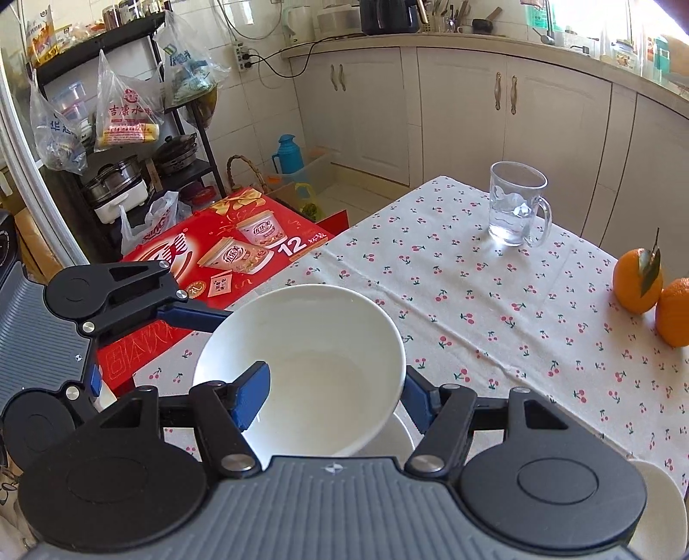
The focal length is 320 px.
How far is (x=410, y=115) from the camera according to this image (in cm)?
118.3

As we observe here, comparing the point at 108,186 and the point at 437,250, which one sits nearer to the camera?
the point at 437,250

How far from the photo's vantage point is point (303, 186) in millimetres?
1406

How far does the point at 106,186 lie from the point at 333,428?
4.086 feet

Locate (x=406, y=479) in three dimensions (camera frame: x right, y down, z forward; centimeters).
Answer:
(1.3, 3.4, 5.1)

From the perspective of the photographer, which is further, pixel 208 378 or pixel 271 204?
pixel 271 204

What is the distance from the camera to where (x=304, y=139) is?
1.797 m

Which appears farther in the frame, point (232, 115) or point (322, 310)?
point (232, 115)

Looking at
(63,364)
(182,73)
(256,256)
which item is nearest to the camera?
(63,364)

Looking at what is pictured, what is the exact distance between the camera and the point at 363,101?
4.310 feet

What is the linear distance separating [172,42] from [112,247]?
2.794 feet

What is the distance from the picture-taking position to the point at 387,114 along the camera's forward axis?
126.8 cm

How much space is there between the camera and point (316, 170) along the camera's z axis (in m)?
1.625

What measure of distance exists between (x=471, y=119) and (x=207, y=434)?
1.277m

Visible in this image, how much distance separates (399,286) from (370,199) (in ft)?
4.502

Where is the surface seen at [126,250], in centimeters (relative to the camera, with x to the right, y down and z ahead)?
(-77.7, -16.8, 101.6)

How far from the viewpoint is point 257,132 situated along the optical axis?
1.587 metres

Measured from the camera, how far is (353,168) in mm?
1673

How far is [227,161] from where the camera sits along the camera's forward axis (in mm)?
1562

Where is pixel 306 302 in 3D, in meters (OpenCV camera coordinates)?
(-0.014, 0.004, 0.170)

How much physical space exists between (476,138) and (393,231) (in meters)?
0.899

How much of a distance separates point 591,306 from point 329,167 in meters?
1.640

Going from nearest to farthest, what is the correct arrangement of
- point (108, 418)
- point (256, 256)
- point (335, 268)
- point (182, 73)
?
point (108, 418)
point (335, 268)
point (256, 256)
point (182, 73)
